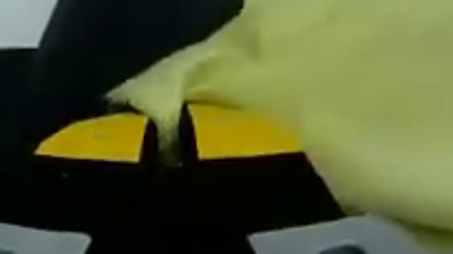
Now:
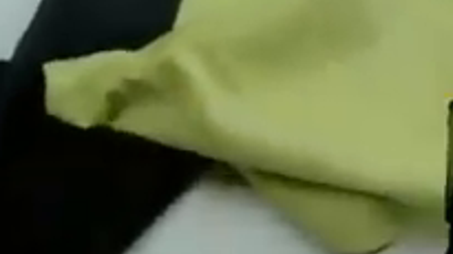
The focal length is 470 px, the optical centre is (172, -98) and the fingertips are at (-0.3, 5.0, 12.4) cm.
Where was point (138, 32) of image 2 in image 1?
[202, 11]
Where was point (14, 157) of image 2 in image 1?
[46, 190]
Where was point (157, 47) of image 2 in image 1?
[231, 36]
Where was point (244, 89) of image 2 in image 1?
[336, 92]
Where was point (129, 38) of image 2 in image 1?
[192, 21]
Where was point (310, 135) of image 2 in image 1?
[419, 160]
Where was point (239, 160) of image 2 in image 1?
[338, 189]
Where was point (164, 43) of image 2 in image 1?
[238, 29]
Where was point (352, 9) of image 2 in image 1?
out of view
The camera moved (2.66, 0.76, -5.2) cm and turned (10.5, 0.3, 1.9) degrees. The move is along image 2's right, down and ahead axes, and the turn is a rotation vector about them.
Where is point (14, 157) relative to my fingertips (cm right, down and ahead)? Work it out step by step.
In image 1: (46, 190)
Lens distortion: significant, but it mostly cancels in the depth
With the camera's turn undone = (46, 190) rotated by (-10.5, -0.3, -1.9) degrees = (37, 331)
Shift in y = 331 - 157 = 174 px
Pixels from centre = 331 - (-98) = 429 px
Depth = (focal length × move down - pixels from centre × move ahead) / shift = (470 × 0.76 - 429 × (-5.2)) / 174 = (357.2 - (-2230.8)) / 174 = 2588 / 174 = 14.9 cm
Right of the camera ≈ -5.9 cm
Down from the camera ≈ 9.5 cm
From the fingertips = (right, down, depth) - fingertips = (-5.9, 9.5, 14.9) - (-0.3, 5.0, 12.4) = (-5.6, 4.5, 2.5) cm
Between the fingers? no
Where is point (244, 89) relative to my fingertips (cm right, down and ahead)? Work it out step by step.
In image 1: (336, 92)
Lens distortion: too large to triangulate
Depth by eye ≈ 15.6 cm
Right of the camera ≈ 2.6 cm
Down from the camera ≈ 6.6 cm
From the fingertips = (right, down, depth) - fingertips = (2.6, 6.6, 15.6) - (-0.3, 5.0, 12.4) = (2.9, 1.6, 3.2) cm
Between the fingers? no
